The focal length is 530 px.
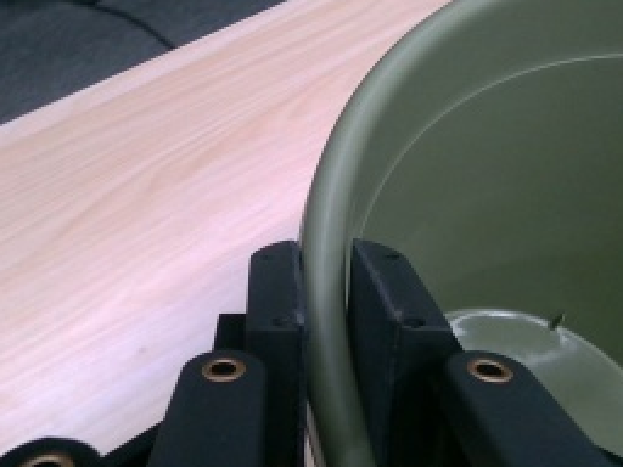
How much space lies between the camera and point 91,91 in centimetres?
39.7

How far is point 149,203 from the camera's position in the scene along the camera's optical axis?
34.4 cm

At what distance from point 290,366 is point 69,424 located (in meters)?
0.243

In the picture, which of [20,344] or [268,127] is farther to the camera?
[268,127]

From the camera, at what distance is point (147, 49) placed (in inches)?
56.37

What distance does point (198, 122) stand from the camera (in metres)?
0.383

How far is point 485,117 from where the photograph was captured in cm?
18.7

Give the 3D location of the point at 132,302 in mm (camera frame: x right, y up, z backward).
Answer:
(-107, -41, -306)

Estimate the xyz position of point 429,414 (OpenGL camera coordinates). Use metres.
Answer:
(0.017, -0.027, -0.078)

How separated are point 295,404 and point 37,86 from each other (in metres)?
1.526

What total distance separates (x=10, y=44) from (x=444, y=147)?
63.74 inches

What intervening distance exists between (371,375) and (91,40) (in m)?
1.604

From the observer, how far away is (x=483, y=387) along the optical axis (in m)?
0.067

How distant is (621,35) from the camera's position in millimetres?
182

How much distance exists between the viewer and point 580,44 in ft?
0.595

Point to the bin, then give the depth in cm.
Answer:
(551, 190), 21.5 cm

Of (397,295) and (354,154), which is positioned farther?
(354,154)

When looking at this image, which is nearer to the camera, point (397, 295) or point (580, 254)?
point (397, 295)
